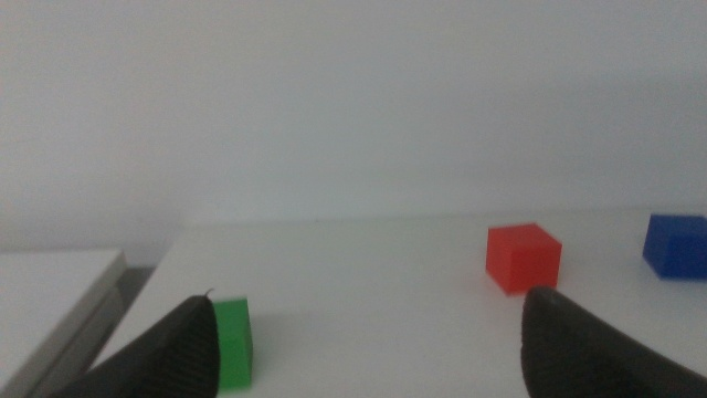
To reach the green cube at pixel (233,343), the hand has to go left.
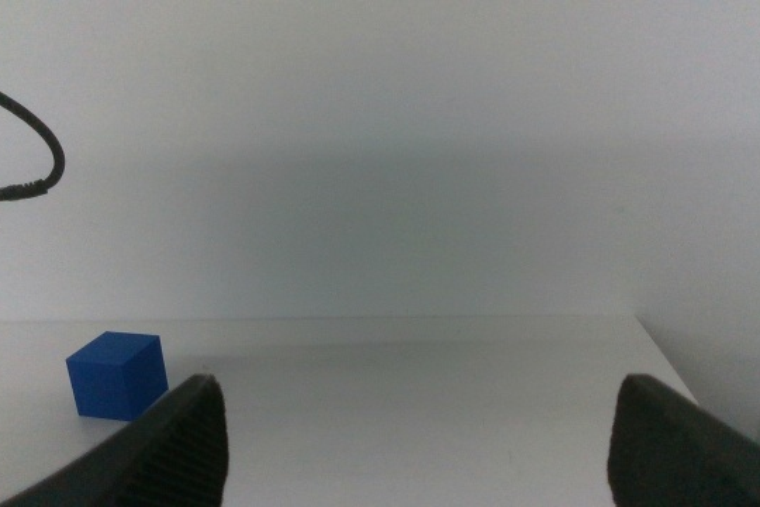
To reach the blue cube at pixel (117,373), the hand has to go left.
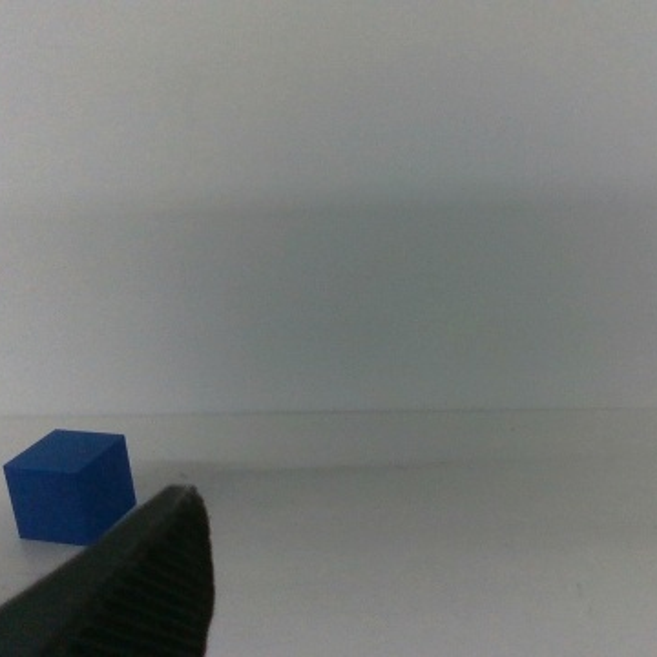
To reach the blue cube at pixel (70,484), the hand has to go left.
